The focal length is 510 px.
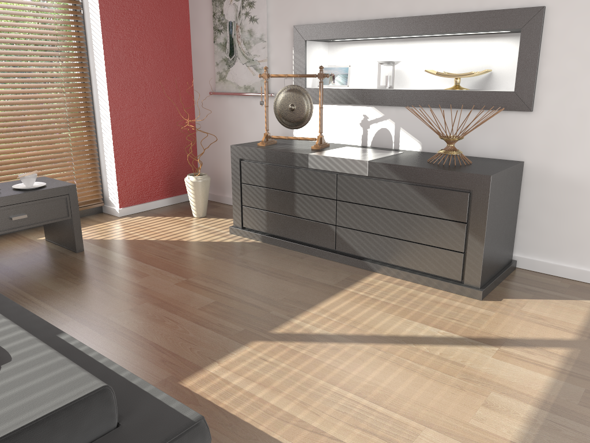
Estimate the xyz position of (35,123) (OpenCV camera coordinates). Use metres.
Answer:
(-1.78, -0.68, 3.51)

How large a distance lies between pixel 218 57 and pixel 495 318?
285 cm

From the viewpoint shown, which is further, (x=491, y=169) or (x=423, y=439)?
(x=491, y=169)

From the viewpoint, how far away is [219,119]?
13.7 ft

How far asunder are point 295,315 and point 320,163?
97 centimetres

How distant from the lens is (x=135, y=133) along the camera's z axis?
393 cm

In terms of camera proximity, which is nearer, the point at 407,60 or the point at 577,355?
the point at 577,355

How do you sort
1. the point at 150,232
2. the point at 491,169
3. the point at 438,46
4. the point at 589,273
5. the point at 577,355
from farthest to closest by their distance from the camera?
the point at 150,232 > the point at 438,46 > the point at 589,273 > the point at 491,169 > the point at 577,355

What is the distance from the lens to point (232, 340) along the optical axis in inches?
82.8

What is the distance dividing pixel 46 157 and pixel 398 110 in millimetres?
2451

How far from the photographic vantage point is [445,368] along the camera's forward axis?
1.90 metres

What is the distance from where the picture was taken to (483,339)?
2.10 metres

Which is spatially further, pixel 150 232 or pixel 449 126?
pixel 150 232

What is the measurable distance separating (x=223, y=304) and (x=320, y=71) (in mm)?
1546

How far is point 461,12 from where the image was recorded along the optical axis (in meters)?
2.79

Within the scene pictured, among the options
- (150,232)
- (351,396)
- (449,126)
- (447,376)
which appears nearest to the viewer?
(351,396)

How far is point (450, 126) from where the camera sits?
2.97m

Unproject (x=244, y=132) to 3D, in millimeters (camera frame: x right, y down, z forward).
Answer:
(-397, -697, 4026)

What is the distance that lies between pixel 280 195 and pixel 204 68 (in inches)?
63.0

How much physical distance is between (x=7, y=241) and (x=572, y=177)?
11.2ft

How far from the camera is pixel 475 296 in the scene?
2477 millimetres

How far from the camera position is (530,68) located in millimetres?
2618

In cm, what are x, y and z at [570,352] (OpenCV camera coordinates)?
(108, 51, 200)
